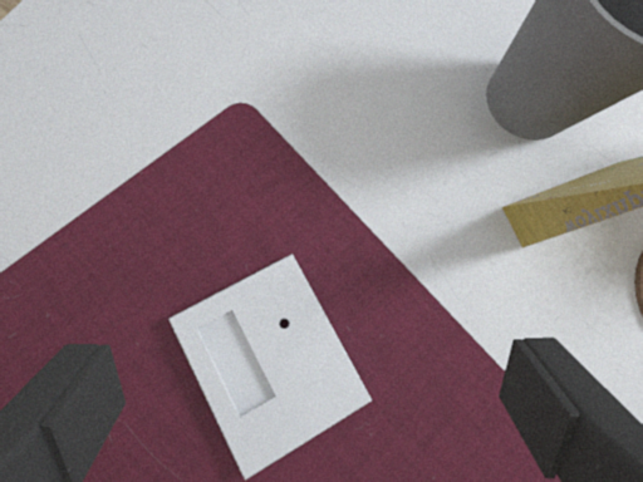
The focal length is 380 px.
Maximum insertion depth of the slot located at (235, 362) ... 0.4 centimetres
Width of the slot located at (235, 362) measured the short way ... 2.1 centimetres
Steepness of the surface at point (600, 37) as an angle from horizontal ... 82°
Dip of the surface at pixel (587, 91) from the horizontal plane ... 83°
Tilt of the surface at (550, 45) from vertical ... 7°
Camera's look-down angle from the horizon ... 76°
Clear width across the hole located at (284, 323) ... 0.6 centimetres
